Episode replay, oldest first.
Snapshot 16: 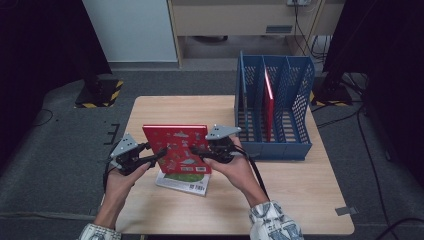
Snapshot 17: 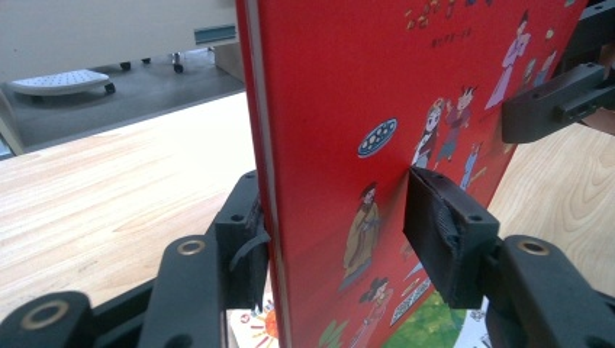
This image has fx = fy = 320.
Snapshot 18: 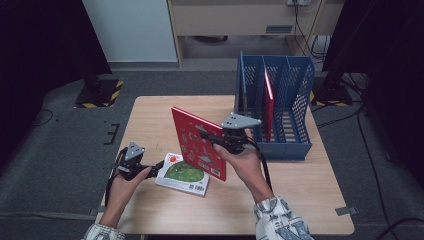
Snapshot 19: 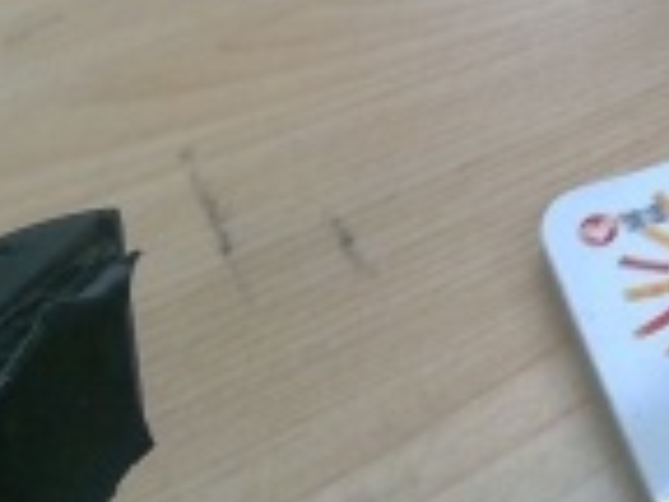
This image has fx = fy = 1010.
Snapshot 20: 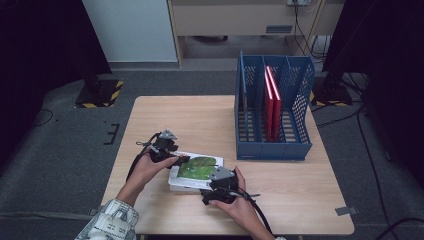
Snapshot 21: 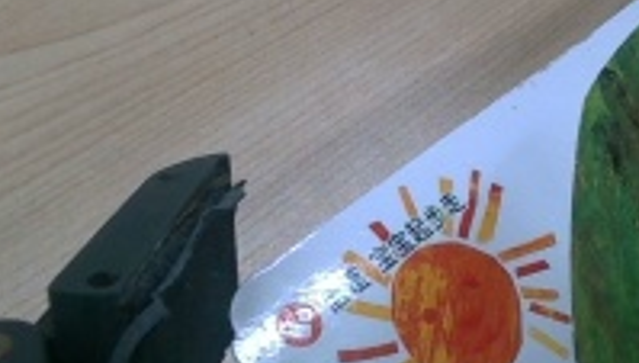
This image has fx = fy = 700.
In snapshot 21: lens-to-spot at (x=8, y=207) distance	163 mm
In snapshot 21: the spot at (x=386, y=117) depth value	173 mm
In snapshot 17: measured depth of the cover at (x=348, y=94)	65 mm
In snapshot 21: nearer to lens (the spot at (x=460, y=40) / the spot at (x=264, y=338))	the spot at (x=264, y=338)
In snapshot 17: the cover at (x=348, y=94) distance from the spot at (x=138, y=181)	335 mm
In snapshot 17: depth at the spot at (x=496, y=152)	182 mm
